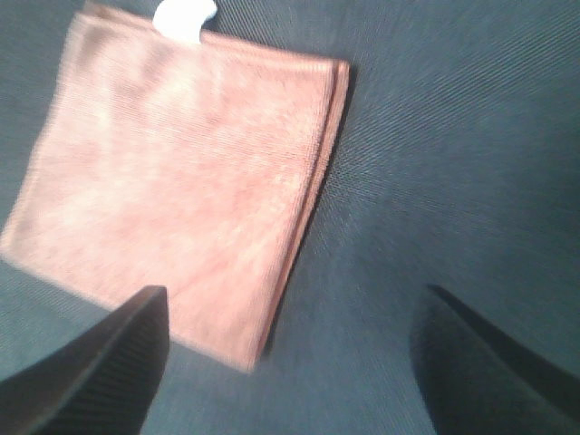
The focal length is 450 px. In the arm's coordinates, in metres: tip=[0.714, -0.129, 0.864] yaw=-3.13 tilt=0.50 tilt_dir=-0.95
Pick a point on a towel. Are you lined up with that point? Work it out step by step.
Towel: pixel (178, 163)
Spot straight below the gripper: (354, 271)
Offset right in the picture ≈ -0.098 m
Offset up in the picture ≈ 0.058 m
Picture right, in the arm's axes = (cos(yaw), sin(yaw)) = (cos(-3.13), sin(-3.13)) = (-1.000, -0.012)
Picture up, in the arm's axes = (-sin(yaw), cos(yaw)) = (0.012, -1.000)
Move = offset right × picture right + offset up × picture up = -0.098 × (-1.000, -0.012) + 0.058 × (0.012, -1.000) = (0.099, -0.057) m
Target = tip + move = (0.714, -0.129) + (0.099, -0.057) = (0.813, -0.186) m
Length of the move = √(0.099² + (-0.057)²) = 0.114 m
Lined up (within 0.02 m)? 0.114 ≥ 0.02, so no
